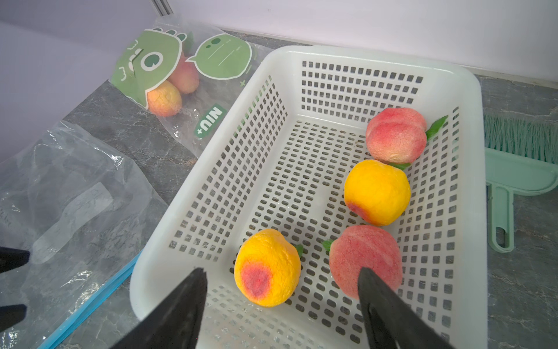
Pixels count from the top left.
Looking at the picture, is the white basket located at <156, 241> to the right or to the left of the fingertips?
A. right B. left
B.
As the camera sees it, how much left or right, up or down, and forward or back does the pink peach located at <365, 260> need to travel to get to the white basket located at <156, 241>?
A. left 199mm / up 13mm / forward 7mm B. right 199mm / up 13mm / forward 7mm
A.
Going by the photo, to move the yellow peach located at <267, 267> to where the white basket located at <156, 241> is, would you go right or left?
A. right B. left
B.
